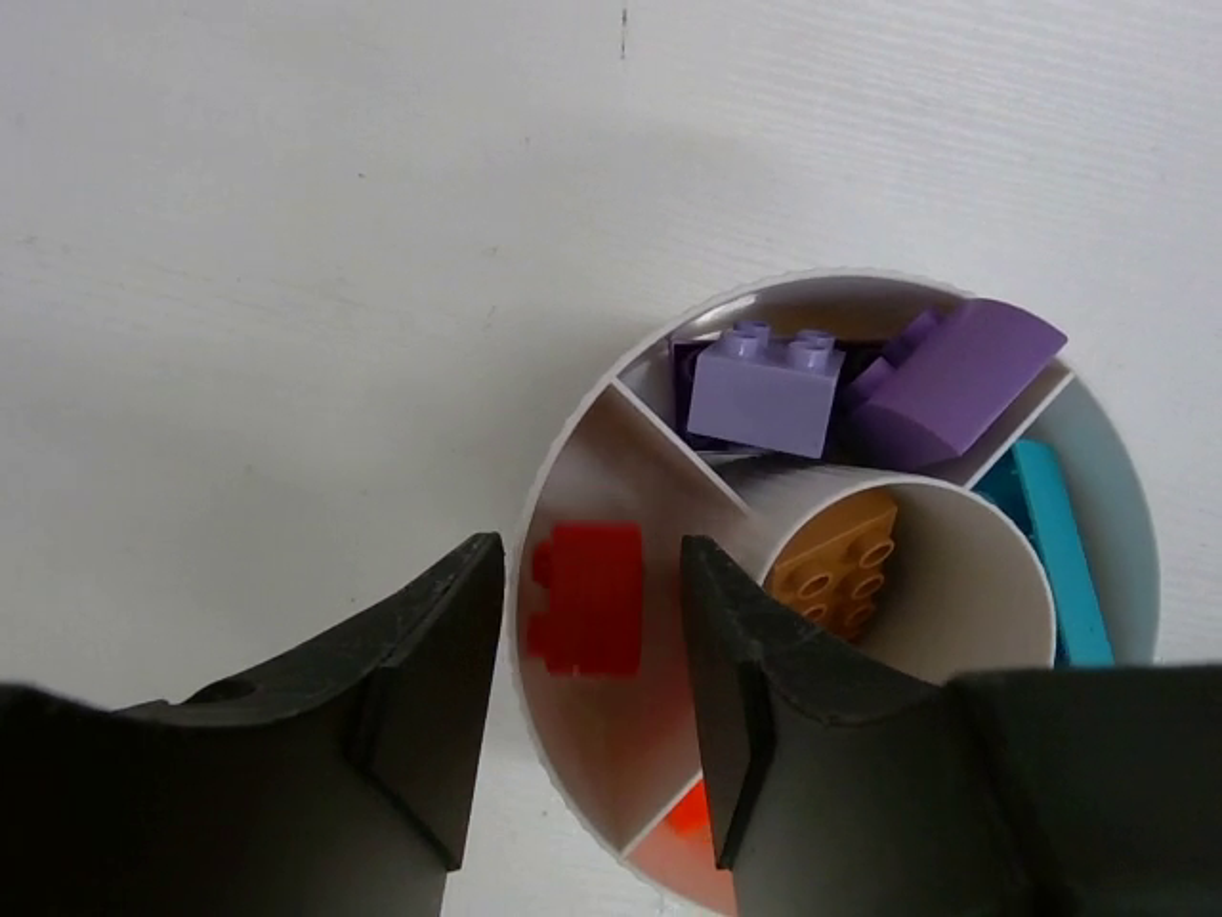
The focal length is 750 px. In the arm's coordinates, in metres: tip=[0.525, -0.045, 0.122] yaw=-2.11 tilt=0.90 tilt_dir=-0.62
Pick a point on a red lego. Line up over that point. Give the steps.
Red lego: at (592, 562)
Spot straight below the gripper: (584, 545)
Offset right in the image ~ 0.001 m
Offset up in the image ~ -0.004 m
Image right, in the arm's axes = (cos(yaw), sin(yaw)) = (cos(-2.11), sin(-2.11)) = (-0.513, -0.858)
Image up, in the arm's axes = (-sin(yaw), cos(yaw)) = (0.858, -0.513)
Move = offset right * image right + offset up * image up = 0.001 * (-0.513, -0.858) + (-0.004) * (0.858, -0.513) = (-0.004, 0.001) m
Goal = tip + move = (0.525, -0.045) + (-0.004, 0.001) = (0.521, -0.044) m
Length of the move = sqrt((-0.004)**2 + 0.001**2) = 0.004 m
Lined up to begin with (within 0.02 m)? 0.004 < 0.02, so yes
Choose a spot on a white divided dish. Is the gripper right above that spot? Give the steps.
White divided dish: at (969, 602)
Spot straight below the gripper: (584, 545)
Offset right in the image ~ 0.081 m
Offset up in the image ~ -0.012 m
Image right, in the arm's axes = (cos(yaw), sin(yaw)) = (cos(-2.11), sin(-2.11)) = (-0.513, -0.858)
Image up, in the arm's axes = (-sin(yaw), cos(yaw)) = (0.858, -0.513)
Move = offset right * image right + offset up * image up = 0.081 * (-0.513, -0.858) + (-0.012) * (0.858, -0.513) = (-0.052, -0.063) m
Goal = tip + move = (0.525, -0.045) + (-0.052, -0.063) = (0.473, -0.108) m
Length of the move = sqrt((-0.052)**2 + (-0.063)**2) = 0.082 m
Lined up (within 0.02 m)? 0.082 >= 0.02, so no
